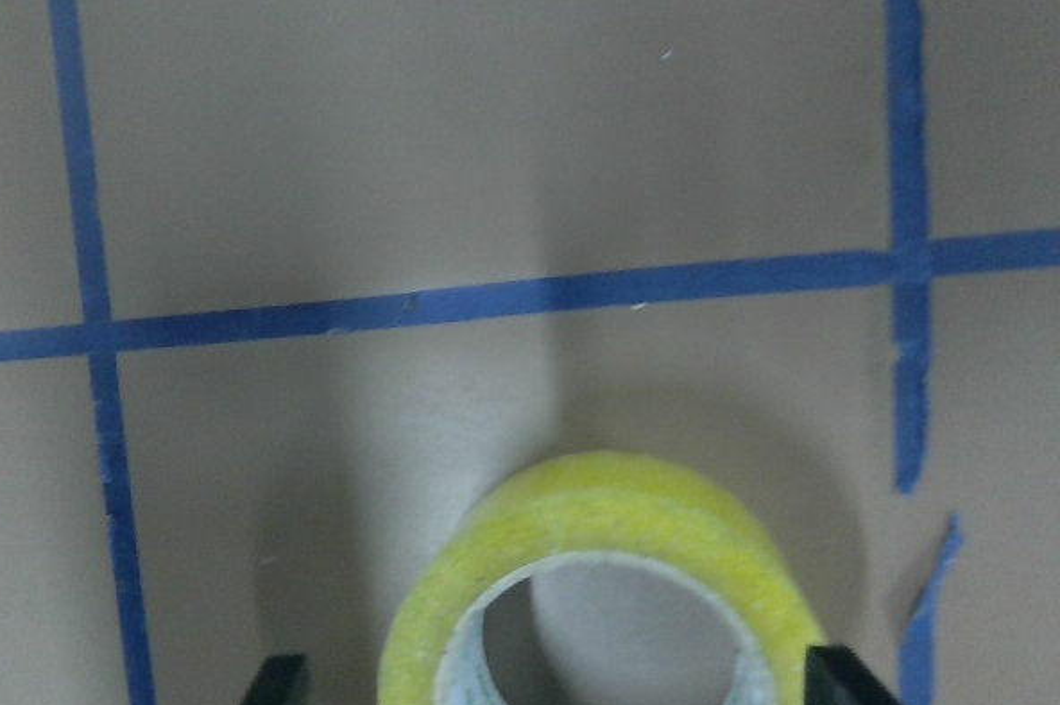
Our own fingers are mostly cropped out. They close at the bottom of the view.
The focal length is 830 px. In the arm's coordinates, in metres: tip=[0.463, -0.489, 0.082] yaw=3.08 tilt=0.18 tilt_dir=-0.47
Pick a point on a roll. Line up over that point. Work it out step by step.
Roll: at (604, 505)
Where the gripper would land: (580, 560)
Offset right in the image ≈ 0.009 m
Offset up in the image ≈ 0.026 m
Image right, in the arm's axes = (cos(yaw), sin(yaw)) = (cos(3.08), sin(3.08)) = (-0.998, 0.062)
Image up, in the arm's axes = (-sin(yaw), cos(yaw)) = (-0.062, -0.998)
Move = offset right × image right + offset up × image up = 0.009 × (-0.998, 0.062) + 0.026 × (-0.062, -0.998) = (-0.011, -0.025) m
Goal = tip + move = (0.463, -0.489) + (-0.011, -0.025) = (0.452, -0.514) m
Length of the move = √((-0.011)² + (-0.025)²) = 0.027 m
Lined up already (within 0.02 m)? 0.027 ≥ 0.02, so no
